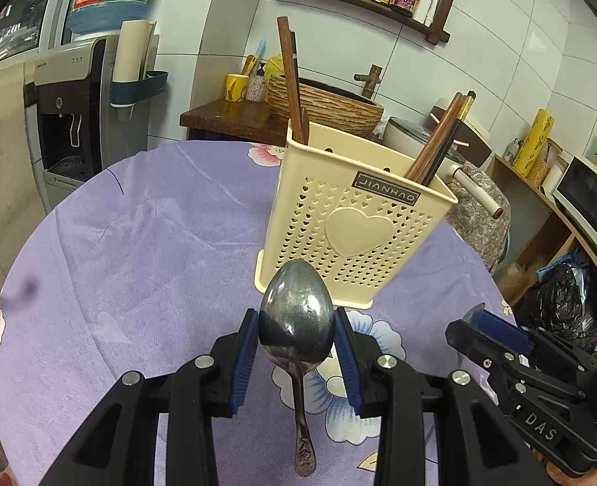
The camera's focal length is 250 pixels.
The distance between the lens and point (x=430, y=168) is 8 in.
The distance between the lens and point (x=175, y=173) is 14 in.
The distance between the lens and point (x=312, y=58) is 33 in.
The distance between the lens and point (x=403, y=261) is 9 in.
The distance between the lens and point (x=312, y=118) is 25 in.
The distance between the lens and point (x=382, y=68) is 33 in.
